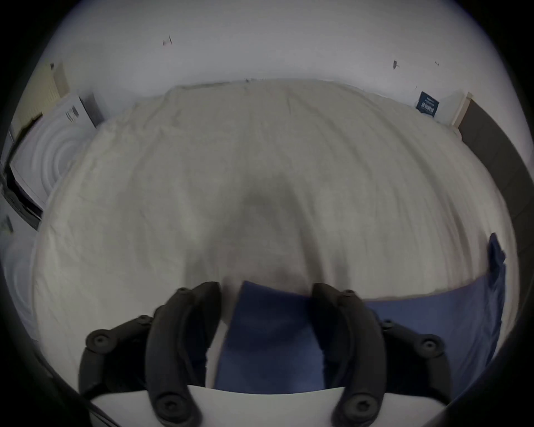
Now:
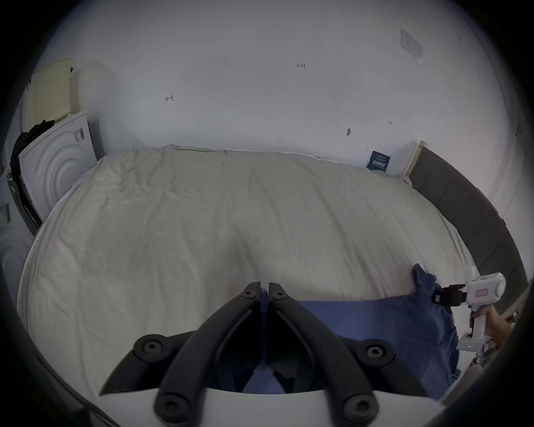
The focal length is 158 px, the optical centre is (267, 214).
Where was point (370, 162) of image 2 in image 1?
[418, 103]
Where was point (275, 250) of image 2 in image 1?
[359, 197]
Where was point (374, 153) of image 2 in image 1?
[423, 94]
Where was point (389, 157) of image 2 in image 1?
[438, 102]
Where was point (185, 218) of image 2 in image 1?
[189, 154]
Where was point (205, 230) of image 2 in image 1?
[224, 168]
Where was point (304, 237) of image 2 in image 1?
[393, 177]
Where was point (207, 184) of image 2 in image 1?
[225, 109]
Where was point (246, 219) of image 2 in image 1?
[297, 145]
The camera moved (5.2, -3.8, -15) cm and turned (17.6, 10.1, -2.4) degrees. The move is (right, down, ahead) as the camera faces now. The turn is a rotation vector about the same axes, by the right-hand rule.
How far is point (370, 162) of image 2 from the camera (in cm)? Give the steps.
In image 1: (418, 103)
Lens distortion: too large to triangulate
Depth ≈ 86.1 cm
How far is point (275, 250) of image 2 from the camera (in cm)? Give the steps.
In image 1: (359, 197)
Lens distortion: too large to triangulate
Depth ≈ 30.8 cm
